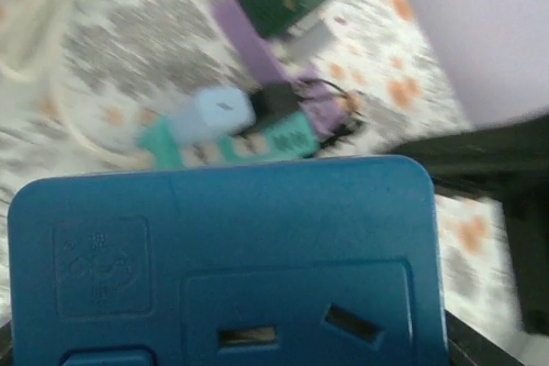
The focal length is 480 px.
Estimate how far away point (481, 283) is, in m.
0.563
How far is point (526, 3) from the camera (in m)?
0.655
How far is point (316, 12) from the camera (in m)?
0.421
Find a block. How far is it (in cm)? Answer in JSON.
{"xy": [231, 277], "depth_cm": 6.2}
